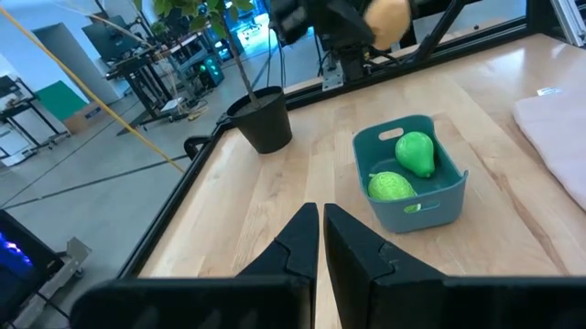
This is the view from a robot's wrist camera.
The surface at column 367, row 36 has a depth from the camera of 28.7 centimeters.
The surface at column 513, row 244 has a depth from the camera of 27.1 centimeters.
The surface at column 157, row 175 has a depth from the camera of 283.0 centimeters.
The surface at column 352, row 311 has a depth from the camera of 7.4 centimeters.
